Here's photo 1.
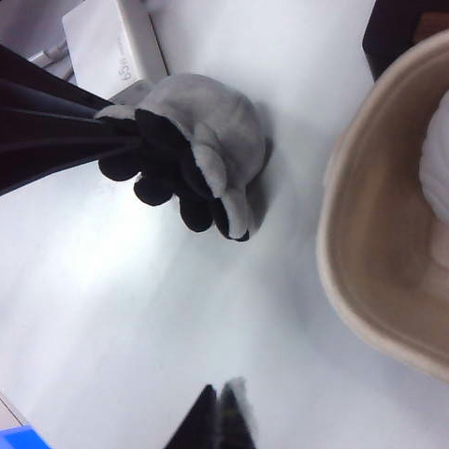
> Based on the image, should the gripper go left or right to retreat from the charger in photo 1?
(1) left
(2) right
2
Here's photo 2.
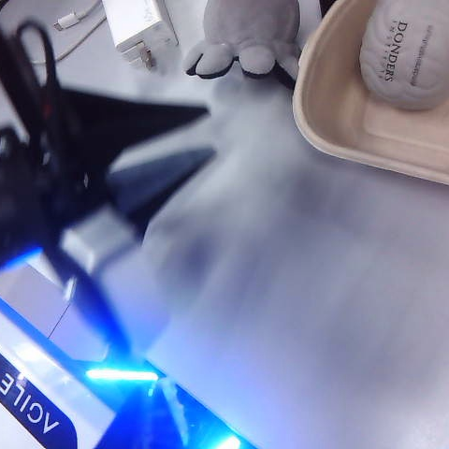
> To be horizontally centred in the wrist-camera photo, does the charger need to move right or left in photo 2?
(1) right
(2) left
1
